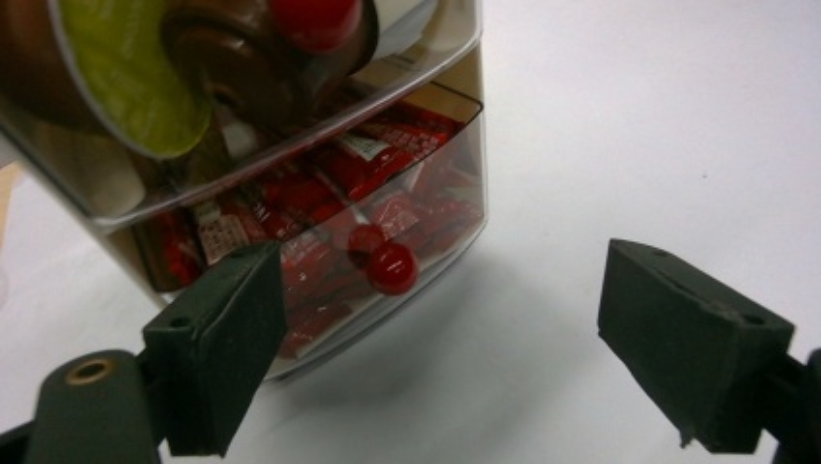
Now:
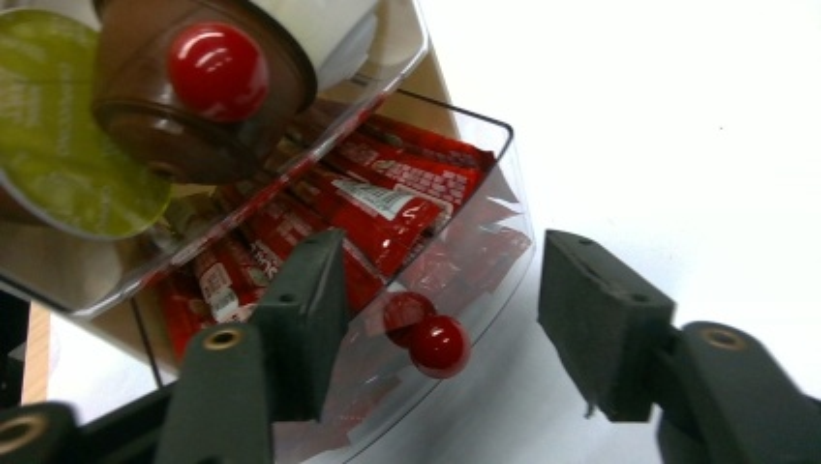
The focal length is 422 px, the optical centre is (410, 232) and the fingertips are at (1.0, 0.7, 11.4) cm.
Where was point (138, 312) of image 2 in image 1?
[141, 242]
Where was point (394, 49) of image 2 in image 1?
[444, 37]
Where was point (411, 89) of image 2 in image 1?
[445, 83]
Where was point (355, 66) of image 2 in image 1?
[408, 42]
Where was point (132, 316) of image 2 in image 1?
[137, 243]
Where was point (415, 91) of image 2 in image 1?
[447, 85]
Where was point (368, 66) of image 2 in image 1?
[417, 49]
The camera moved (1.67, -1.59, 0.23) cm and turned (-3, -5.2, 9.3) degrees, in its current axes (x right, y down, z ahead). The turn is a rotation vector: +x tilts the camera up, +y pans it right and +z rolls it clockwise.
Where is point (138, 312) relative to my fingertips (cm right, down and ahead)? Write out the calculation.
Same point in image 1: (141, 242)
Lens distortion: small
With the camera's turn undone = (141, 242) rotated by (3, 5.2, -9.3) degrees = (196, 258)
Shift in x = 196 - 138 = 58 px
Pixels from centre = 196 - 410 = -214 px
Depth = (focal length * move right - pixels from centre * move ahead) / shift = (422 * 1.67 - (-214) * 0.23) / 58 = (704.74 - (-49.22)) / 58 = 753.96 / 58 = 13.0 cm
Right of the camera = (x - centre x) * depth / focal length = (138 - 410) * 13.0 / 422 = -8.4 cm
Down from the camera = (y - centre y) * depth / focal length = (312 - 232) * 13.0 / 422 = 2.5 cm
From the fingertips = (right, down, depth) - fingertips = (-8.4, 2.5, 13.0) - (1.0, 0.7, 11.4) = (-9.4, 1.8, 1.6) cm
Between the fingers? no
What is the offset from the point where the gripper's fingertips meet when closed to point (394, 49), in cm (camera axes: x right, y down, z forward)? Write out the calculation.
Same point in image 1: (444, 37)
Lens distortion: small
With the camera's turn undone = (444, 37) rotated by (3, 5.2, -9.3) degrees = (449, 2)
Shift in x = 449 - 394 = 55 px
Pixels from centre = 449 - 410 = 39 px
Depth = (focal length * move right - pixels from centre * move ahead) / shift = (422 * 1.67 - 39 * 0.23) / 55 = (704.74 - 8.97) / 55 = 695.77 / 55 = 12.7 cm
Right of the camera = (x - centre x) * depth / focal length = (394 - 410) * 12.7 / 422 = -0.5 cm
Down from the camera = (y - centre y) * depth / focal length = (49 - 232) * 12.7 / 422 = -5.5 cm
From the fingertips = (right, down, depth) - fingertips = (-0.5, -5.5, 12.7) - (1.0, 0.7, 11.4) = (-1.5, -6.2, 1.3) cm
Between the fingers? no
